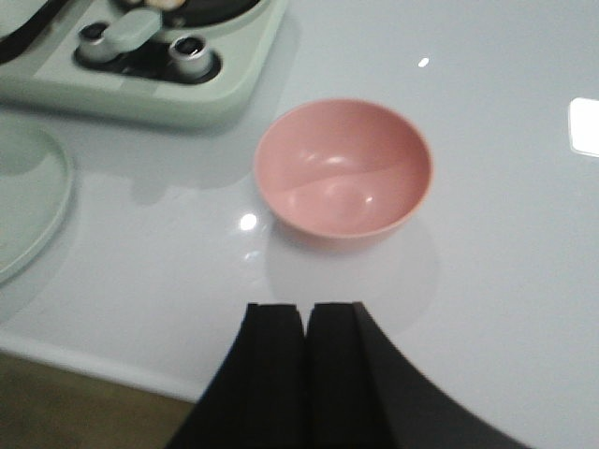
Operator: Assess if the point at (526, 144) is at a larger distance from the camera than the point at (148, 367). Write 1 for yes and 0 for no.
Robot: 1
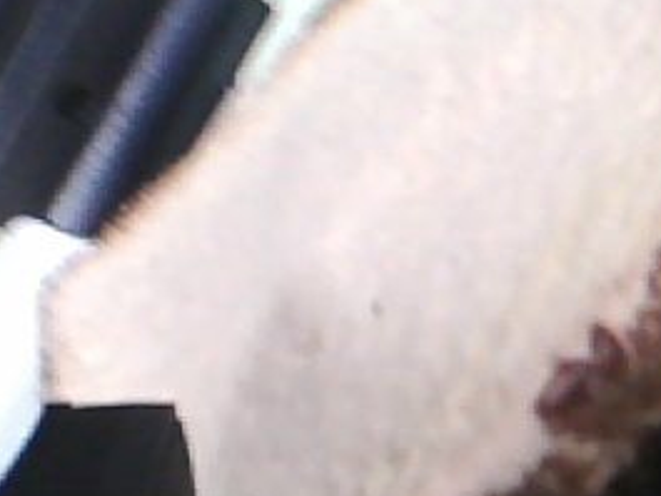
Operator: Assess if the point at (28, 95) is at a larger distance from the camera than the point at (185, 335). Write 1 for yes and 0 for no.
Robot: 1
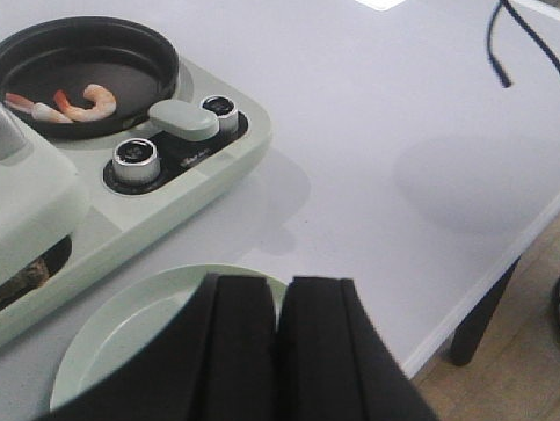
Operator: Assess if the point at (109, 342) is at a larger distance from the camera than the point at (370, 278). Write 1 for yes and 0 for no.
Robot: 0
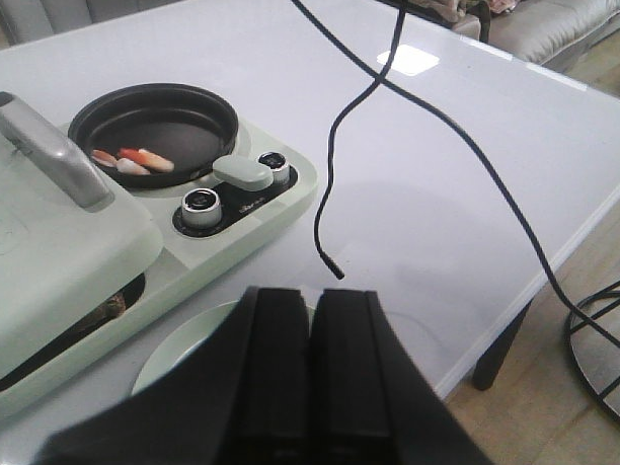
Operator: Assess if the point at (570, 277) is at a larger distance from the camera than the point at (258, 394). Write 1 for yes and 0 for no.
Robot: 1
